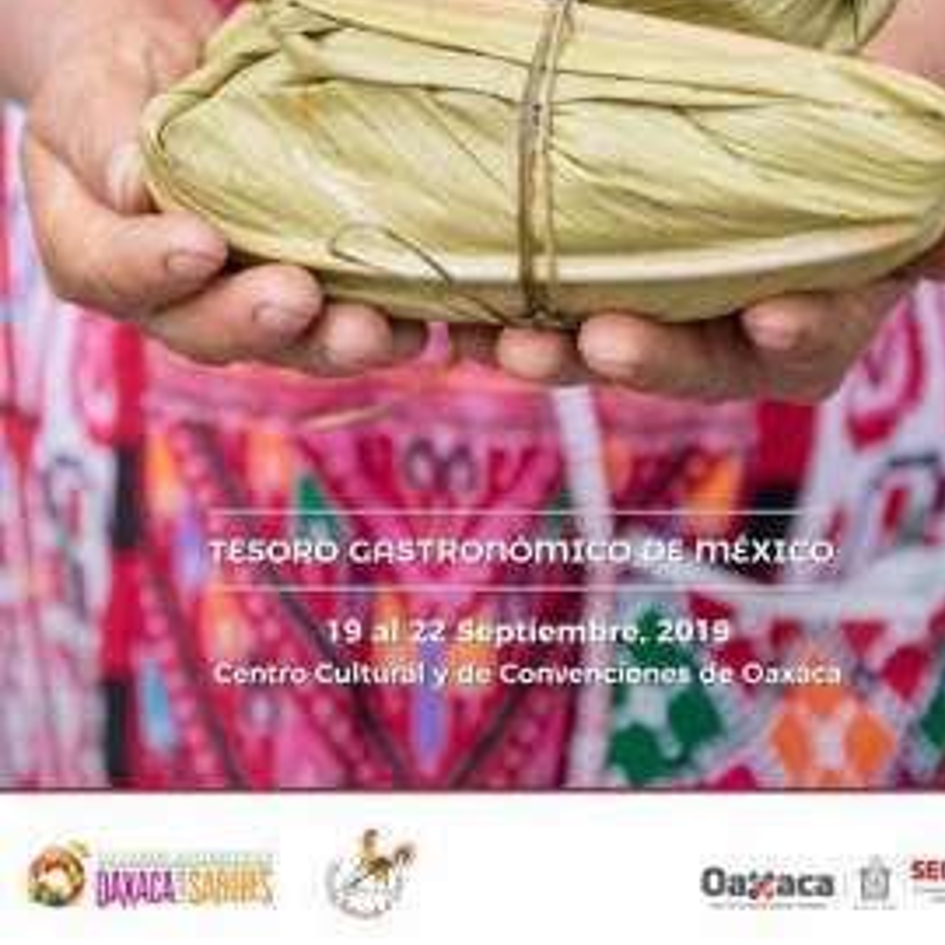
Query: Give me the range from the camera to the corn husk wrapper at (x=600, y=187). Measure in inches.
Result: 25.7 inches
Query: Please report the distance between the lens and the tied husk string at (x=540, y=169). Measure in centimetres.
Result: 65.4 centimetres
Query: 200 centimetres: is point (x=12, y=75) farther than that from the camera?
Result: nope
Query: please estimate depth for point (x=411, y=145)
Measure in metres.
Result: 0.661 metres
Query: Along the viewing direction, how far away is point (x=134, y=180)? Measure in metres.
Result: 0.679 metres
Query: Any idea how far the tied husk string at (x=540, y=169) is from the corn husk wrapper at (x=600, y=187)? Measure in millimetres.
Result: 12 millimetres
